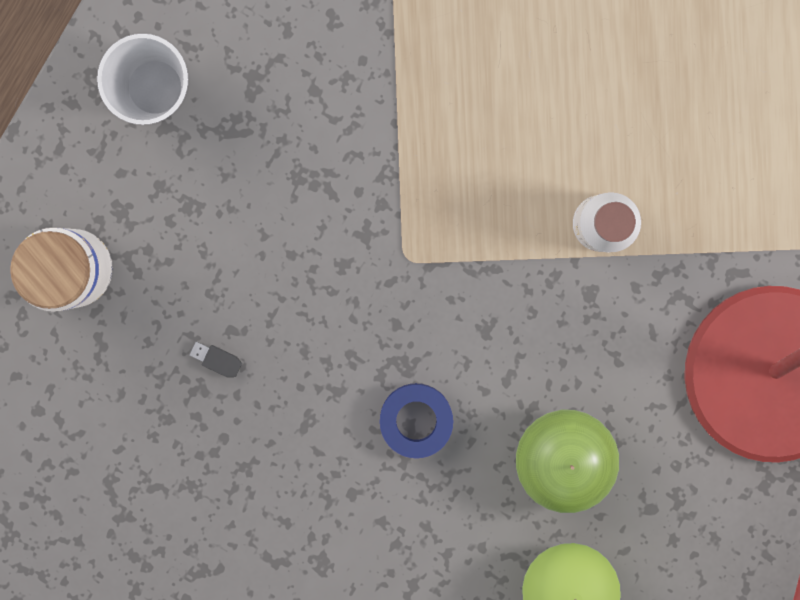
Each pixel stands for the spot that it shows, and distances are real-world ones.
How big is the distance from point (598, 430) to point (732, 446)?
0.118m

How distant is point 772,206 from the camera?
5.212ft

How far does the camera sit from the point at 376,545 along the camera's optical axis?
1598mm

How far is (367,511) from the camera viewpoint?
1597mm

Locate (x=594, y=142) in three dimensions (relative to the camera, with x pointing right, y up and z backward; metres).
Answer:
(0.154, 0.125, -1.587)

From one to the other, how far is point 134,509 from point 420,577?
0.234 m

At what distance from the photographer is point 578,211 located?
155.8cm

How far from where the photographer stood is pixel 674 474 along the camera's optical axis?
159.7 centimetres

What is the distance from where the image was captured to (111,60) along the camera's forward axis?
59.76 inches

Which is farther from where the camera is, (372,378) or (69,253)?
(372,378)

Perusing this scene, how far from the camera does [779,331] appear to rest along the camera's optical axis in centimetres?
157.6

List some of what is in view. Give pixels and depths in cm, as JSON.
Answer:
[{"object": "USB stick", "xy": [217, 359], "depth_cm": 158.4}, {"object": "bottle", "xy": [607, 222], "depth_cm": 148.4}]

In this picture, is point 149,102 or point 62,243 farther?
point 149,102

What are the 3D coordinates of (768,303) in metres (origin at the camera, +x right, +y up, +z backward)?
(0.289, -0.003, -1.575)

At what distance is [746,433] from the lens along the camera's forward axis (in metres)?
1.578

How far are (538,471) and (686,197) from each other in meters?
0.251

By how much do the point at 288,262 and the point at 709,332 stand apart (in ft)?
1.104
